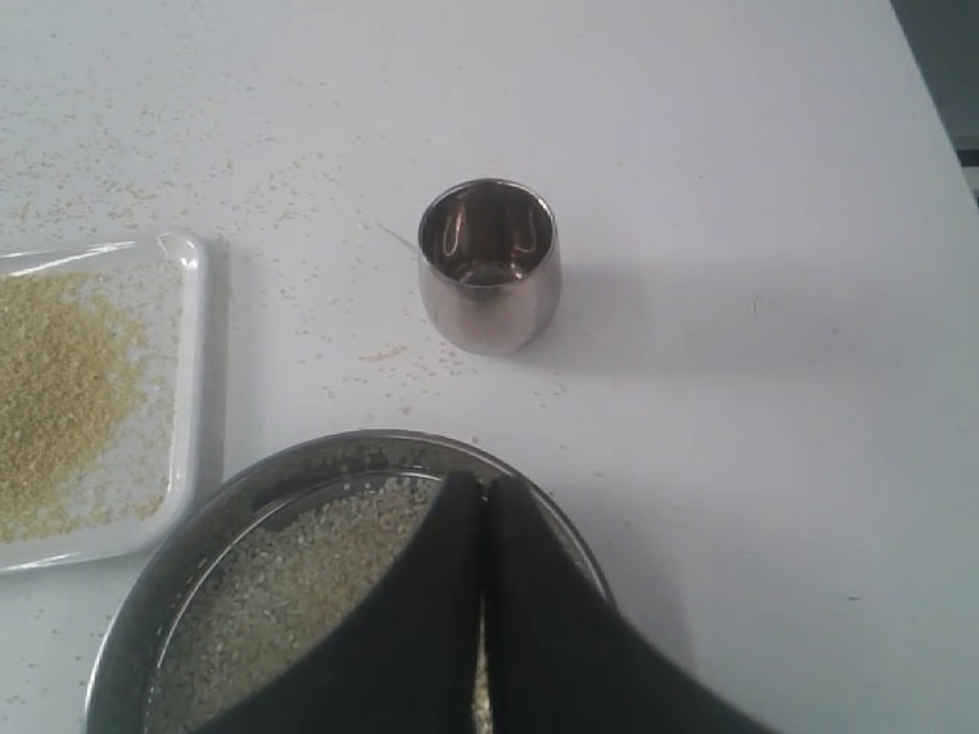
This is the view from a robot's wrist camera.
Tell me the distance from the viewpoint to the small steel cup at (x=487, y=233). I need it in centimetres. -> approx. 40.5 centimetres
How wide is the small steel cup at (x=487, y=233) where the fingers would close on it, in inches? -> approx. 2.6 inches
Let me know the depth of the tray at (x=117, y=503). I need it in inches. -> approx. 15.2 inches
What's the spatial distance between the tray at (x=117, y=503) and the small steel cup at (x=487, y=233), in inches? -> approx. 9.3 inches
